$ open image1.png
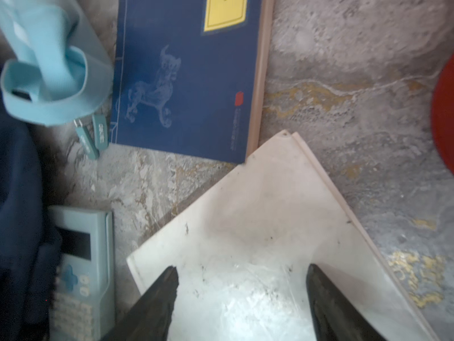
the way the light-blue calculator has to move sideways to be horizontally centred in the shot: right.
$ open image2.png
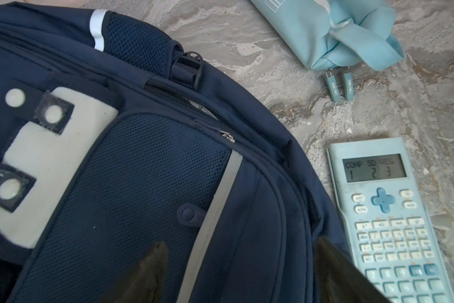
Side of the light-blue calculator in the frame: right.
